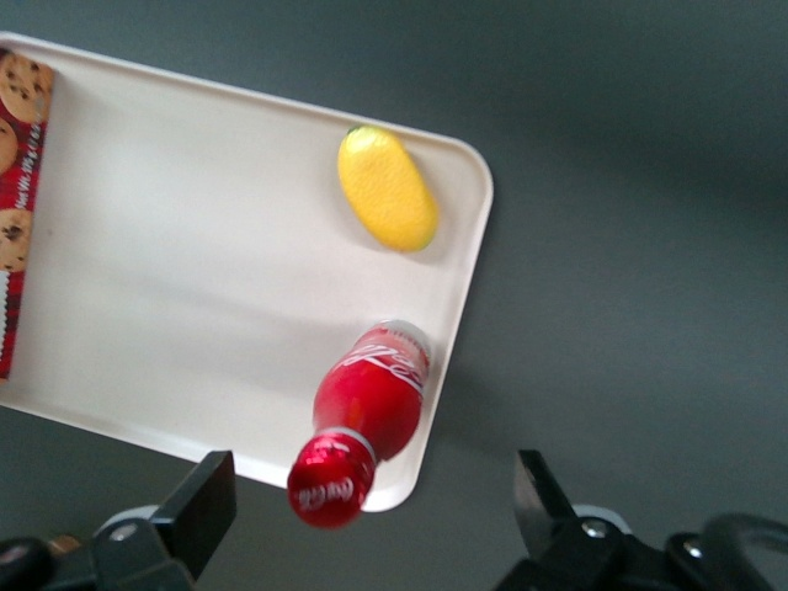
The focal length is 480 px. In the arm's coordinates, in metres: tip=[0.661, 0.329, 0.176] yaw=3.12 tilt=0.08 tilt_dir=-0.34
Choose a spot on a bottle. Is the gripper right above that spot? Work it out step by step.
Bottle: pixel (367, 414)
Where the gripper would land: (390, 396)
Gap right in the picture ≈ -0.008 m
Gap up in the picture ≈ -0.003 m
Picture right, in the arm's axes = (cos(yaw), sin(yaw)) = (cos(3.12), sin(3.12)) = (-1.000, 0.022)
Picture up, in the arm's axes = (-sin(yaw), cos(yaw)) = (-0.022, -1.000)
Move = gap right · picture right + gap up · picture up = -0.008 · (-1.000, 0.022) + (-0.003) · (-0.022, -1.000) = (0.008, 0.003) m
Goal = tip + move = (0.661, 0.329) + (0.008, 0.003) = (0.669, 0.332) m
Distance to move = √(0.008² + 0.003²) = 0.009 m
Lined up (within 0.02 m)? 0.009 < 0.02, so yes
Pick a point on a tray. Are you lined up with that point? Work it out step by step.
Tray: pixel (184, 283)
Where the gripper would land: (390, 396)
Gap right in the picture ≈ -0.164 m
Gap up in the picture ≈ 0.044 m
Picture right, in the arm's axes = (cos(yaw), sin(yaw)) = (cos(3.12), sin(3.12)) = (-1.000, 0.022)
Picture up, in the arm's axes = (-sin(yaw), cos(yaw)) = (-0.022, -1.000)
Move = gap right · picture right + gap up · picture up = -0.164 · (-1.000, 0.022) + 0.044 · (-0.022, -1.000) = (0.163, -0.048) m
Goal = tip + move = (0.661, 0.329) + (0.163, -0.048) = (0.824, 0.281) m
Distance to move = √(0.163² + (-0.048)²) = 0.170 m
Lined up (within 0.02 m)? 0.170 ≥ 0.02, so no
